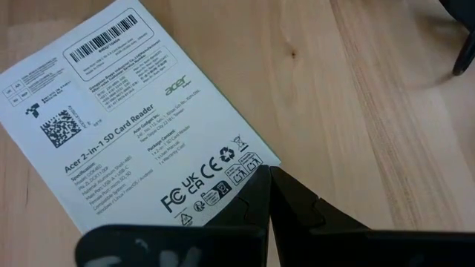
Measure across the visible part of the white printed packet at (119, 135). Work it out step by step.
Real size ≈ 8.2 cm
Opposite edges: (53, 192), (198, 69)
Size in the image = √((198 - 53)² + (192 - 69)²) = 190 px
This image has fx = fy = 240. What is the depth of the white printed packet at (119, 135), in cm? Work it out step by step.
Depth = focal length × real size / size in the image = 240 × 8.2 / 190 = 10.4 cm
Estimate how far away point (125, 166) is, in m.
0.102
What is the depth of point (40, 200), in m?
0.114
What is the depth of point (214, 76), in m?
0.127
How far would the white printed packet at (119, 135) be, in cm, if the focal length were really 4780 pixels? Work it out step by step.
Depth = focal length × real size / size in the image = 4780 × 8.2 / 190 = 206.3 cm
